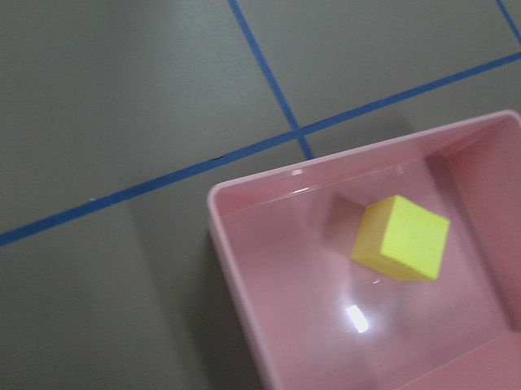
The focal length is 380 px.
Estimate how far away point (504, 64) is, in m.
0.53
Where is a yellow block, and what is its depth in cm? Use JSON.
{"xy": [400, 239], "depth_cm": 35.8}
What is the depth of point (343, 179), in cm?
41.3
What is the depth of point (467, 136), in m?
0.40
